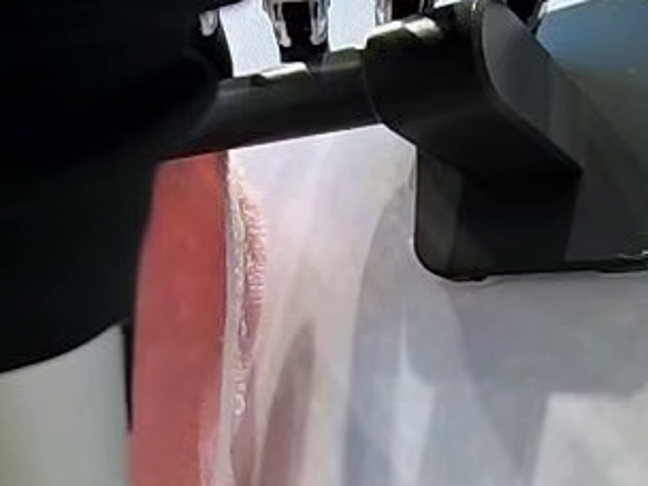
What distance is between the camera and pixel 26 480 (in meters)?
0.07

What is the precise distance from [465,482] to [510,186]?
9.0 cm

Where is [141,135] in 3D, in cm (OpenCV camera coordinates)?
(-1.7, -1.0, 6.4)

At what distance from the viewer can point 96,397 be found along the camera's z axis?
0.07 metres

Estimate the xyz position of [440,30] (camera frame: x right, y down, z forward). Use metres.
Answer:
(0.024, -0.045, 0.142)

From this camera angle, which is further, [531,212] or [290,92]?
[531,212]

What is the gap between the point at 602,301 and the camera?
7.33 inches

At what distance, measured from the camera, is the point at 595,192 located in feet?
0.61

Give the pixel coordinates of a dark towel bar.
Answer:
(299, 99)

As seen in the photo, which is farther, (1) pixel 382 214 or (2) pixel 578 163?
(1) pixel 382 214

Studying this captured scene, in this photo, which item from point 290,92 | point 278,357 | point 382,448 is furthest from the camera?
point 278,357

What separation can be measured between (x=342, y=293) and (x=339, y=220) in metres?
0.03

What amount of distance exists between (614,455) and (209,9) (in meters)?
0.16

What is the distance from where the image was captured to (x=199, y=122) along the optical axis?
7.2 cm

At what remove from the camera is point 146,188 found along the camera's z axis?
7.0 centimetres

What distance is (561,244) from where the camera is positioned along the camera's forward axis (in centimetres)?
19.0

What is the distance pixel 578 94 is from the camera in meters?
0.19
